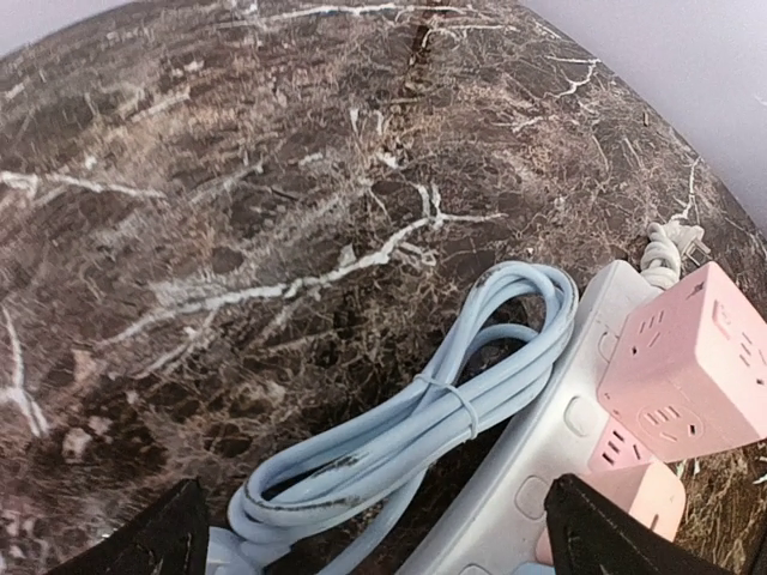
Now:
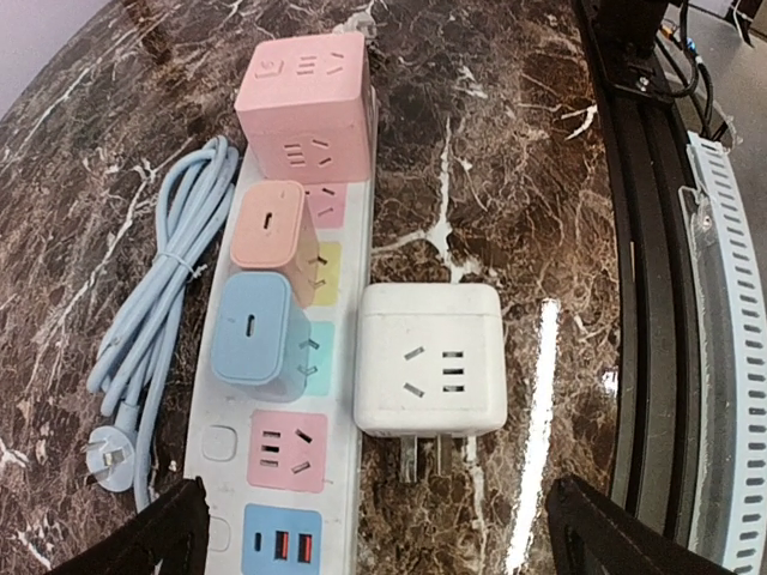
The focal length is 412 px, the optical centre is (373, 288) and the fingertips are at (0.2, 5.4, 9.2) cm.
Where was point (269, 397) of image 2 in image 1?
out of view
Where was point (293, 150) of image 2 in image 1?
[668, 413]
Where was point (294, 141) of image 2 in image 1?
[679, 411]
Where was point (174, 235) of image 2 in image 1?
[477, 379]
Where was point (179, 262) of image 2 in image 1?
[471, 423]
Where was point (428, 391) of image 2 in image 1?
out of view
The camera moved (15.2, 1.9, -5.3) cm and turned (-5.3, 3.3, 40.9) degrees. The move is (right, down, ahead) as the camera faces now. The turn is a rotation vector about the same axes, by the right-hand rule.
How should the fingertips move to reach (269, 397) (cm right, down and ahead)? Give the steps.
In image 1: out of view, so can't triangulate
Depth ≈ 15.4 cm
Right of the camera ≈ -4.1 cm
Down from the camera ≈ 4.2 cm
Offset = (right, down, depth) - fingertips = (-4.1, 4.2, 15.4) - (0.2, 5.4, 9.2) = (-4.3, -1.2, 6.2) cm
Between the fingers? no
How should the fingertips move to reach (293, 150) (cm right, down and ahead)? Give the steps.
In image 1: (668, 413)
Lens distortion: too large to triangulate
Depth ≈ 19.2 cm
Right of the camera ≈ -4.0 cm
Down from the camera ≈ -6.8 cm
Offset = (right, down, depth) - fingertips = (-4.0, -6.8, 19.2) - (0.2, 5.4, 9.2) = (-4.2, -12.2, 10.0) cm
Between the fingers? no
